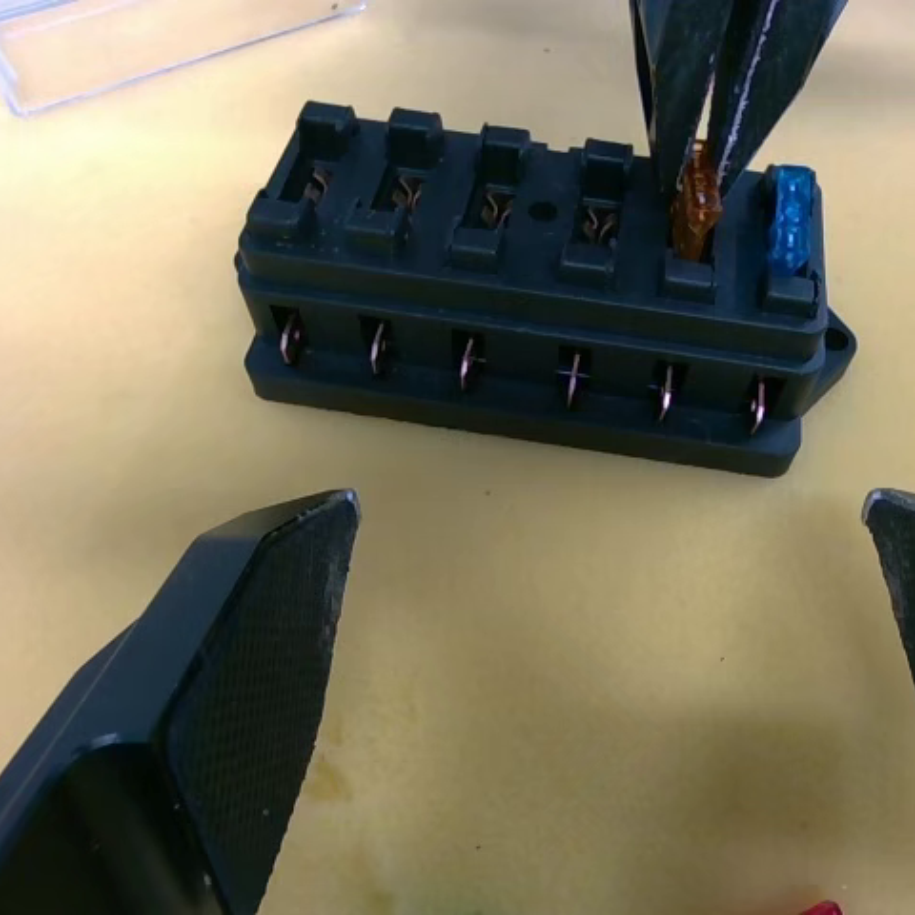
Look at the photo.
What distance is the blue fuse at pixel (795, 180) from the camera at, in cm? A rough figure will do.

11 cm from the camera.

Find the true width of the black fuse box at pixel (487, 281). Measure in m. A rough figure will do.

About 0.05 m across.

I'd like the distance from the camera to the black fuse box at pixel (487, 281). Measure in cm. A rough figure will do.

Its depth is about 11 cm.

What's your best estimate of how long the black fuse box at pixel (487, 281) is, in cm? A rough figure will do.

I make the black fuse box at pixel (487, 281) about 10 cm.

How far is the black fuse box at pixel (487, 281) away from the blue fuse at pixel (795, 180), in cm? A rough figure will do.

I get 5 cm.

